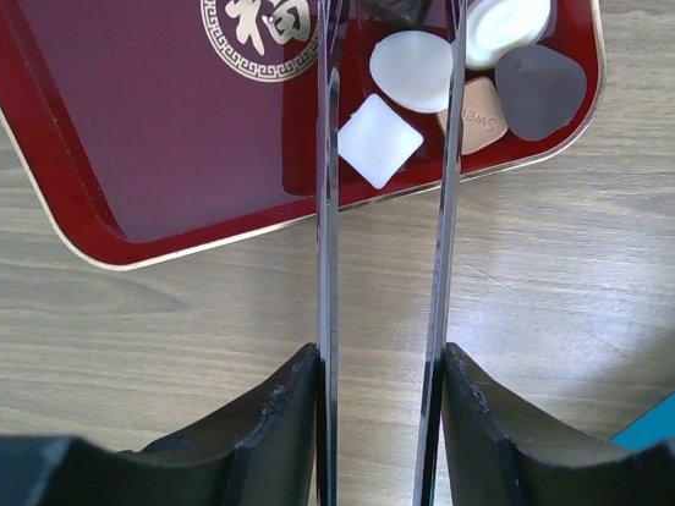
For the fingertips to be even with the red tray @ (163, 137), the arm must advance 4 in.
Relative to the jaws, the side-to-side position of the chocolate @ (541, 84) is 2 in right.
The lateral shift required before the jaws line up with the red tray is 4 in left.
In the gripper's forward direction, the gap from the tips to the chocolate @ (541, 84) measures 4 in.
